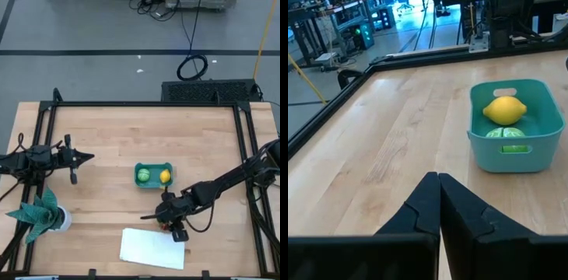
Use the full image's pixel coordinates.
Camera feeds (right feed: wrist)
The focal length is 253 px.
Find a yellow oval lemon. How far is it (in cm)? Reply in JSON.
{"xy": [504, 111], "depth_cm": 35.3}
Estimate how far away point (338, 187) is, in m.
0.342
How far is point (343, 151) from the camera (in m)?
0.413
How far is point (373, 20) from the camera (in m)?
4.611
